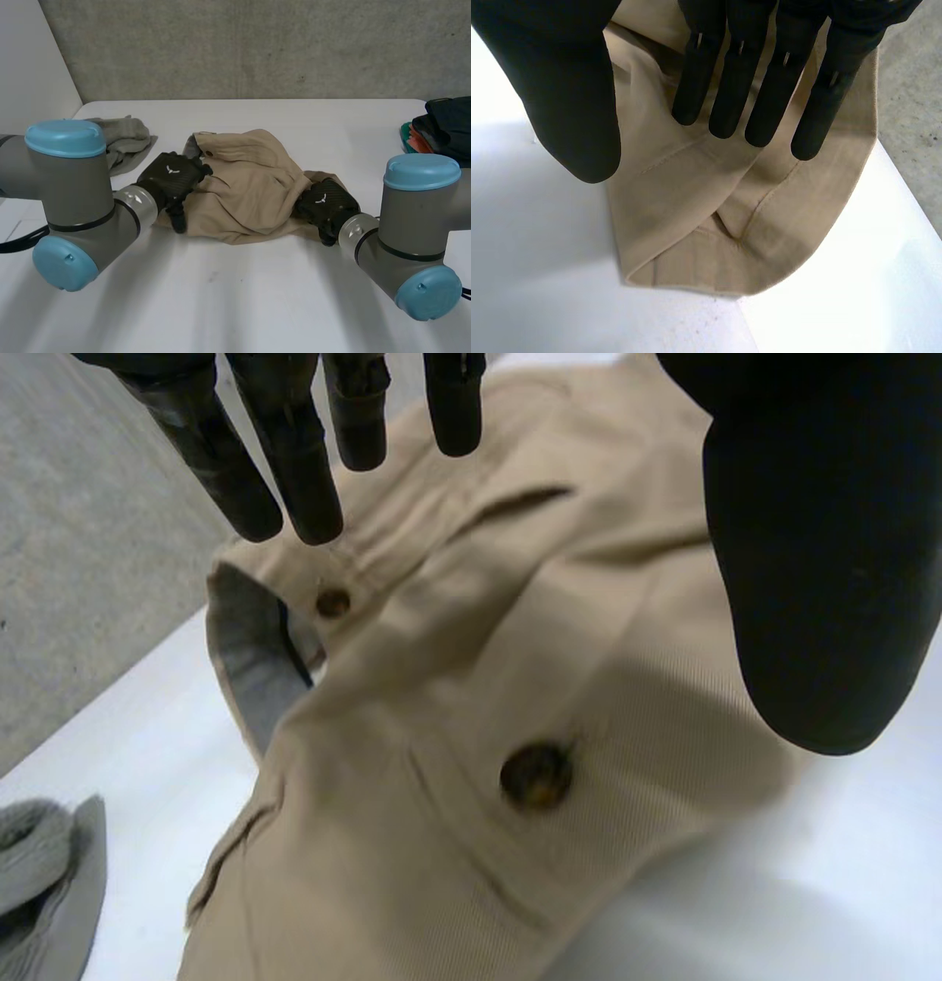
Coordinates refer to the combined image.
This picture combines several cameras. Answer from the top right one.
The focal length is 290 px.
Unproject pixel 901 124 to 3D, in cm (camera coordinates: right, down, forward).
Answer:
(37.7, -9.6, 55.0)

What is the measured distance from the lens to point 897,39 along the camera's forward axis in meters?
0.54

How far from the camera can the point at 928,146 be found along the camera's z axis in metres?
0.53

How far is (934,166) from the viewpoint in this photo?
52.4cm

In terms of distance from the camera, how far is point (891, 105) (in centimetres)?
55.8

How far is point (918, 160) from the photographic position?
539mm

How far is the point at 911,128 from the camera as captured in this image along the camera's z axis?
540 millimetres

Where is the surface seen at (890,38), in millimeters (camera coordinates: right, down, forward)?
(353, -257, 544)

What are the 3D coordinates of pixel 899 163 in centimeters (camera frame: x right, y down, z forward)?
(37.9, -2.0, 55.9)

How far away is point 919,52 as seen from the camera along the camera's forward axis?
1.690ft

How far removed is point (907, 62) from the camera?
1.733 ft

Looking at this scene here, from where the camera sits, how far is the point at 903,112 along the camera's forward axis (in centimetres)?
54.5
